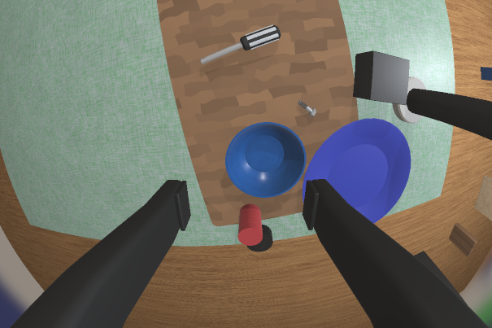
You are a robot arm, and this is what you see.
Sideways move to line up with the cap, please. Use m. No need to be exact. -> right by 0.04 m
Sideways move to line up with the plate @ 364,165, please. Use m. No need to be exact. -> right by 0.23 m
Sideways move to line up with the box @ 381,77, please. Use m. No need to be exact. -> right by 0.20 m
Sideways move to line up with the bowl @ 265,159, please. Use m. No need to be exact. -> right by 0.03 m
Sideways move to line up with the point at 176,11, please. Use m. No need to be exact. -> left by 0.11 m
